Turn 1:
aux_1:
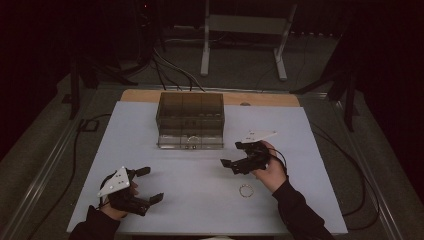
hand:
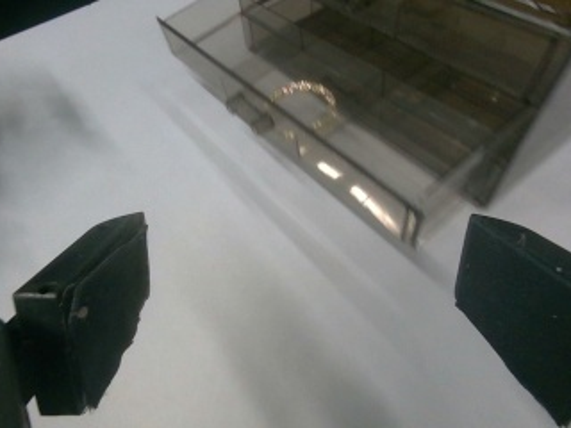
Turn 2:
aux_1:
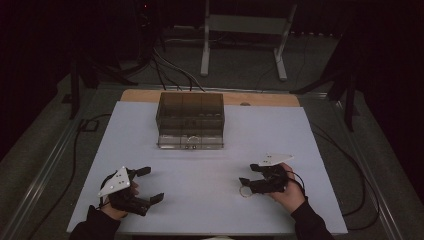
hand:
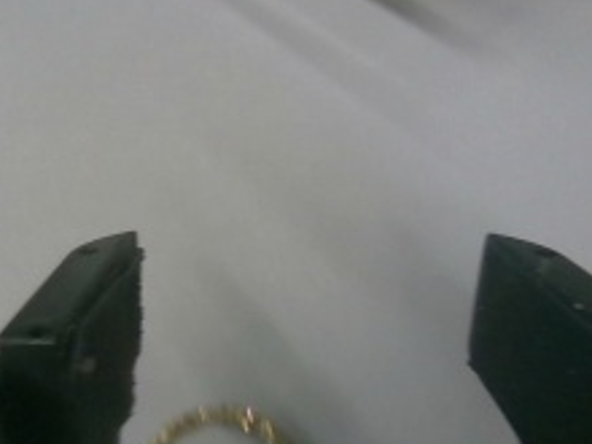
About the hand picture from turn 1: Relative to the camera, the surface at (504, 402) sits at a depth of 0.172 m.
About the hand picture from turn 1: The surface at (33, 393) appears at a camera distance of 0.061 m.
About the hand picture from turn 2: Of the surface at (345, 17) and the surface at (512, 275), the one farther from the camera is the surface at (345, 17).
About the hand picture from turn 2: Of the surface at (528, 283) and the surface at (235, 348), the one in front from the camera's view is the surface at (528, 283).
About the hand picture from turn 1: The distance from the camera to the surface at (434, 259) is 0.213 m.
